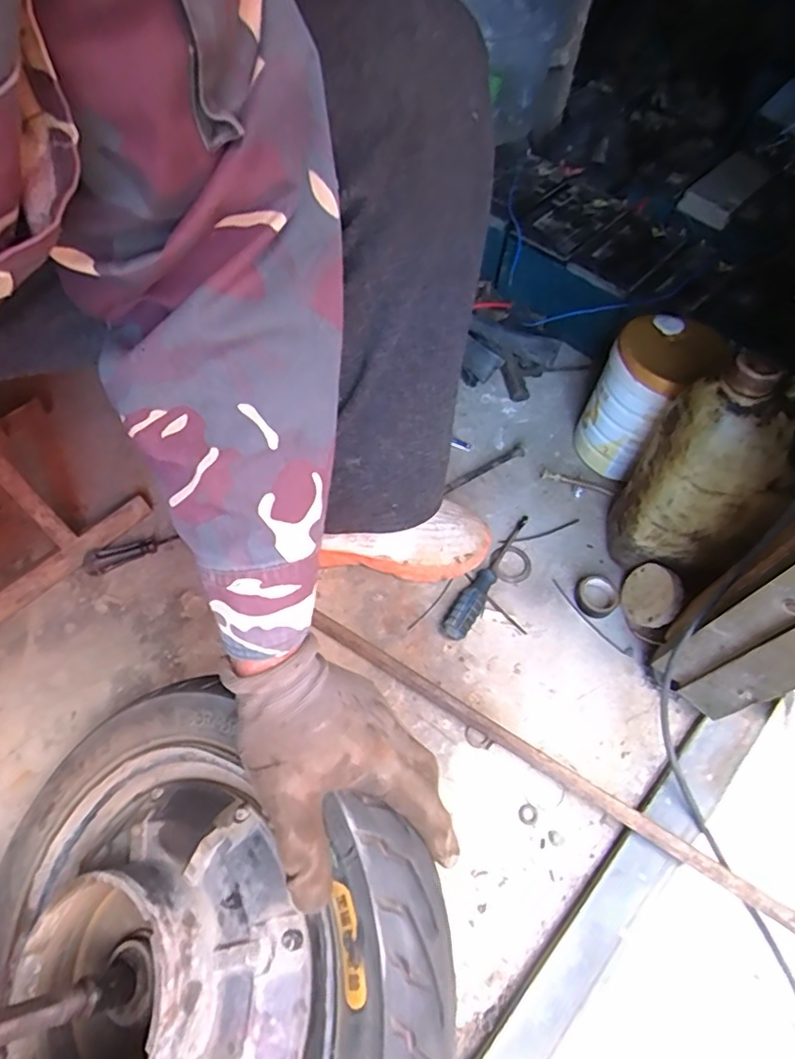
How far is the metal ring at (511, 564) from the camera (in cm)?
68.1
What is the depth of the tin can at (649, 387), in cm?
70.6
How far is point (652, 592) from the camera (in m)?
0.615
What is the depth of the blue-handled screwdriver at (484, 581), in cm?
65.8
